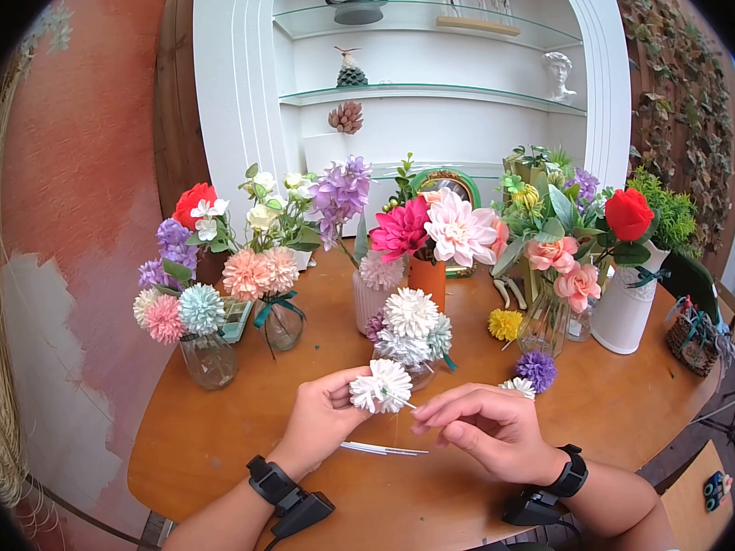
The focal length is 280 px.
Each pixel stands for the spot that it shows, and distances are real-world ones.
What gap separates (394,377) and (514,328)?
0.249 meters

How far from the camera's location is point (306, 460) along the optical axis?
22.3 cm

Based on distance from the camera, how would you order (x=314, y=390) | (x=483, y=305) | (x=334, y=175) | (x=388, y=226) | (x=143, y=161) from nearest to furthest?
(x=314, y=390) → (x=334, y=175) → (x=388, y=226) → (x=483, y=305) → (x=143, y=161)

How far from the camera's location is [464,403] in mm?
182

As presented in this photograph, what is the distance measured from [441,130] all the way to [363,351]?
22.45 inches

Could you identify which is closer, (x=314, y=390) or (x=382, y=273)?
(x=314, y=390)

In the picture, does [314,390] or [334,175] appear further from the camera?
[334,175]

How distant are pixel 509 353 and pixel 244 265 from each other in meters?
0.418

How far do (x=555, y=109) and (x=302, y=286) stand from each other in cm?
85.7

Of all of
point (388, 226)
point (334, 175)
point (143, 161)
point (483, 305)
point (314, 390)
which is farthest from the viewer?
point (143, 161)

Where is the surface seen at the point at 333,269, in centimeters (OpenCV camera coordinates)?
(-8.2, -1.6, 67.9)

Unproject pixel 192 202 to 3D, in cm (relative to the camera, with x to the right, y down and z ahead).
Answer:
(-20.9, -9.0, 28.4)

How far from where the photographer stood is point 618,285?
345mm

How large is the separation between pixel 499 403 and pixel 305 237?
312 millimetres

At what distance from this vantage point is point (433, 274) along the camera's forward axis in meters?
0.409

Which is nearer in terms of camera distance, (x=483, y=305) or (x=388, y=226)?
(x=388, y=226)

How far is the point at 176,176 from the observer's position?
2.466 feet

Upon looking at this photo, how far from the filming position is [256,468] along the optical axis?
21.1cm

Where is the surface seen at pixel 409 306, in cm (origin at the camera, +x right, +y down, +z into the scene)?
(4.8, 3.5, 31.9)

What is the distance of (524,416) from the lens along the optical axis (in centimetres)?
17.1

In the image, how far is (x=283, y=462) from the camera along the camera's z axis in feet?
0.713

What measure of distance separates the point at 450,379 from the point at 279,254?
302mm

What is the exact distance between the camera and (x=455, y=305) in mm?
536
